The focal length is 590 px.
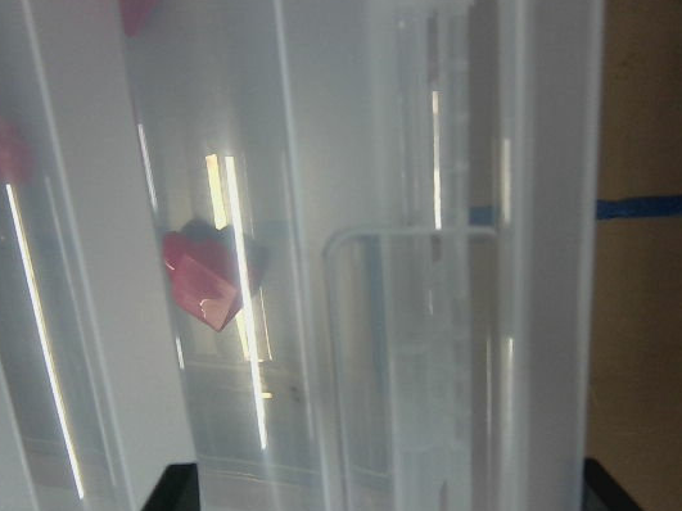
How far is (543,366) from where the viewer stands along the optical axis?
11.35 inches

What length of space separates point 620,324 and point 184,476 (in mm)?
241

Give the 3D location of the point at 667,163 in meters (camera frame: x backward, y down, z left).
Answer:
(-0.272, -0.042, -0.149)

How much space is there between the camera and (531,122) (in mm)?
266

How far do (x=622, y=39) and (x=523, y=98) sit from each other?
0.165 ft

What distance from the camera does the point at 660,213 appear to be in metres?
0.28

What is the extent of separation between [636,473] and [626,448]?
16 millimetres

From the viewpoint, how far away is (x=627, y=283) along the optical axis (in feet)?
0.96

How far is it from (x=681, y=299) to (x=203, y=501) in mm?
289

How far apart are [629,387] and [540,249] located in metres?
0.10

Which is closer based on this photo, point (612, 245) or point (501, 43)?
point (501, 43)

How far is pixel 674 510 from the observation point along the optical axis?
1.056 feet

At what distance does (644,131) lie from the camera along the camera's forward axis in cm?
27.1

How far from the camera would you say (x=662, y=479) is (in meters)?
0.32

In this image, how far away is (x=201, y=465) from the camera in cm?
35.5

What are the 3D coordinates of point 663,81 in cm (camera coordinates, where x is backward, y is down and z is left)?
(-26.3, -7.7, -14.3)

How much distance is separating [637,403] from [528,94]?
171 mm

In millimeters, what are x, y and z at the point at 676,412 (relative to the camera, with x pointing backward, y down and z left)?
(-306, 81, -173)

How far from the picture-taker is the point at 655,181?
27.6 cm
